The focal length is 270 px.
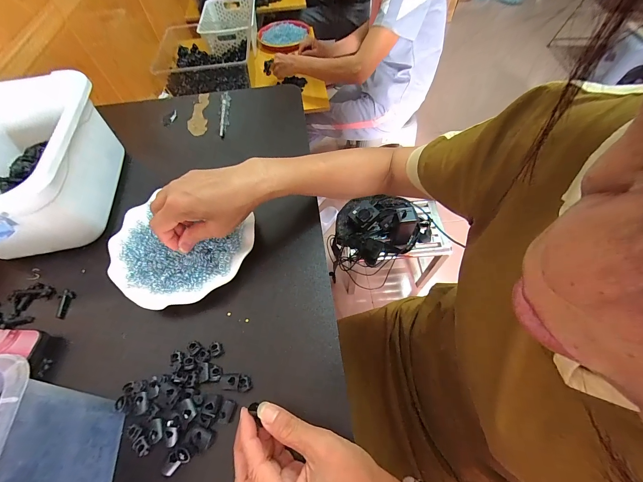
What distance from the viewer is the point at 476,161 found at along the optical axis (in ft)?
0.858

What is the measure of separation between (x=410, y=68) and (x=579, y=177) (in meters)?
0.838

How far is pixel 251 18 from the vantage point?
1.110m

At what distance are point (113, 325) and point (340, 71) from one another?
0.815 metres

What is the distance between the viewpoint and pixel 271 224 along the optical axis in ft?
1.318

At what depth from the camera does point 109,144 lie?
0.424 metres

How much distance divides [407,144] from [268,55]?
2.099ft

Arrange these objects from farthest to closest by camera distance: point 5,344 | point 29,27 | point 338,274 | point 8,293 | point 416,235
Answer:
1. point 338,274
2. point 416,235
3. point 29,27
4. point 8,293
5. point 5,344

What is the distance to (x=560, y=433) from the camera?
0.196m

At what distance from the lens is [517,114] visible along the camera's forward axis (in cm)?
23.1

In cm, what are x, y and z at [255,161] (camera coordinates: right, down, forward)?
(-7.5, -9.1, 31.0)

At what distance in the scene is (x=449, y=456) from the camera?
382 millimetres

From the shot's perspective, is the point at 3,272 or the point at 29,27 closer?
the point at 3,272

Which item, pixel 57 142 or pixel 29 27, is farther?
pixel 29 27

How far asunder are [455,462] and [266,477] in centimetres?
31.1

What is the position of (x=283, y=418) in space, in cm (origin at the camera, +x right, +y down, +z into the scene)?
(-3.2, 14.9, 22.9)

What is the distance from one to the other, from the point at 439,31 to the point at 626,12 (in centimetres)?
153.6

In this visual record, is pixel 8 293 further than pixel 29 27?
No

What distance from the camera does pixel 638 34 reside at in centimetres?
121.4

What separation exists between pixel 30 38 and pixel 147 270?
54.8 cm

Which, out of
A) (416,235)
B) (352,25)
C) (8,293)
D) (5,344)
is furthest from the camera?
(352,25)

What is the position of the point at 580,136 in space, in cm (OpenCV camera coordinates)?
(18.3, -7.4, 19.0)

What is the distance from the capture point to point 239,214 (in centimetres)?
30.1
